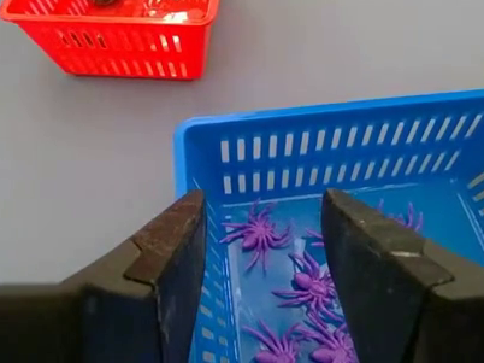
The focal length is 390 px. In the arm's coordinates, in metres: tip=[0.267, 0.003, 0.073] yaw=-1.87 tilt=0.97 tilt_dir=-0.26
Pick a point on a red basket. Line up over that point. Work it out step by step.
Red basket: at (137, 37)
Where the gripper would land: (260, 290)
Offset right in the picture ~ -0.062 m
Offset up in the picture ~ 0.125 m
Picture right, in the arm's axes = (cos(yaw), sin(yaw)) = (cos(-1.87), sin(-1.87)) = (-0.295, -0.956)
Picture up, in the arm's axes = (-sin(yaw), cos(yaw)) = (0.956, -0.295)
Move = offset right * picture right + offset up * picture up = -0.062 * (-0.295, -0.956) + 0.125 * (0.956, -0.295) = (0.138, 0.022) m
New position = tip + move = (0.267, 0.003) + (0.138, 0.022) = (0.405, 0.025) m
Distance to move = sqrt(0.138**2 + 0.022**2) = 0.140 m
Lined up before moving (within 0.02 m)? 0.140 >= 0.02, so no
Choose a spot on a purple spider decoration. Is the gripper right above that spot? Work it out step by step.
Purple spider decoration: at (314, 294)
Where the gripper would land: (260, 290)
Offset right in the picture ~ 0.024 m
Offset up in the picture ~ -0.002 m
Picture right, in the arm's axes = (cos(yaw), sin(yaw)) = (cos(-1.87), sin(-1.87)) = (-0.295, -0.956)
Picture up, in the arm's axes = (-sin(yaw), cos(yaw)) = (0.956, -0.295)
Move = offset right * picture right + offset up * picture up = 0.024 * (-0.295, -0.956) + (-0.002) * (0.956, -0.295) = (-0.009, -0.022) m
New position = tip + move = (0.267, 0.003) + (-0.009, -0.022) = (0.258, -0.019) m
Distance to move = sqrt((-0.009)**2 + (-0.022)**2) = 0.024 m
Lined up (within 0.02 m)? 0.024 >= 0.02, so no
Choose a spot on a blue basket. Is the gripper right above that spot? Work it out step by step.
Blue basket: at (466, 152)
Where the gripper would land: (260, 290)
Offset right in the picture ~ 0.101 m
Offset up in the picture ~ 0.057 m
Picture right, in the arm's axes = (cos(yaw), sin(yaw)) = (cos(-1.87), sin(-1.87)) = (-0.295, -0.956)
Picture up, in the arm's axes = (-sin(yaw), cos(yaw)) = (0.956, -0.295)
Move = offset right * picture right + offset up * picture up = 0.101 * (-0.295, -0.956) + 0.057 * (0.956, -0.295) = (0.025, -0.113) m
New position = tip + move = (0.267, 0.003) + (0.025, -0.113) = (0.292, -0.110) m
Distance to move = sqrt(0.025**2 + (-0.113)**2) = 0.116 m
Lined up (within 0.02 m)? 0.116 >= 0.02, so no
